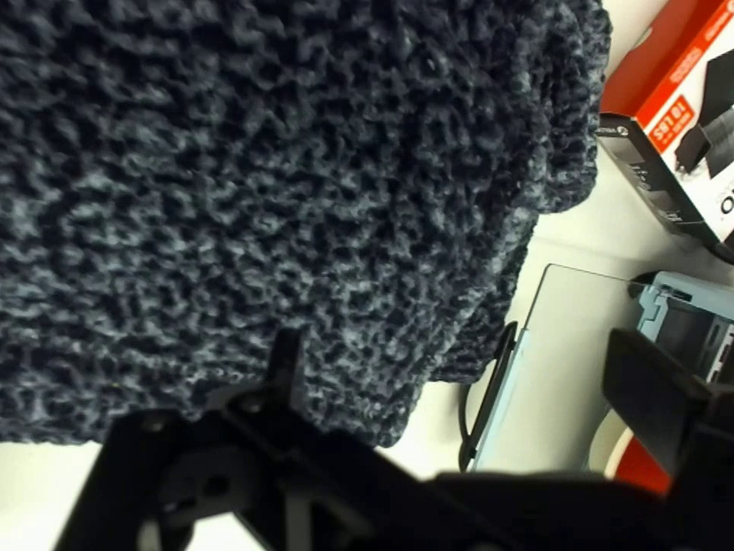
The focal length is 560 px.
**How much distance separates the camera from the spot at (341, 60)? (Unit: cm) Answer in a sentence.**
Along the camera's viewing axis, the spot at (341, 60) is 21.2 centimetres out.

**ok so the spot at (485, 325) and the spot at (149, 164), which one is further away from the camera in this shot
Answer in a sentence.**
In terms of distance to the camera, between the spot at (485, 325) and the spot at (149, 164) the larger belongs to the spot at (485, 325).

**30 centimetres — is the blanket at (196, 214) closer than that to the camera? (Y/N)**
Y

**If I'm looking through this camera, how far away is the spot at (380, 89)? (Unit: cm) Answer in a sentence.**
The spot at (380, 89) has a depth from the camera of 21.9 centimetres.

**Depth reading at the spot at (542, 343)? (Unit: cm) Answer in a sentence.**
Along the camera's viewing axis, the spot at (542, 343) is 48.9 centimetres out.

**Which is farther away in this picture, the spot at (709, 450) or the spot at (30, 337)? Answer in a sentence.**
For the spot at (709, 450) versus the spot at (30, 337), the deeper object is the spot at (30, 337).

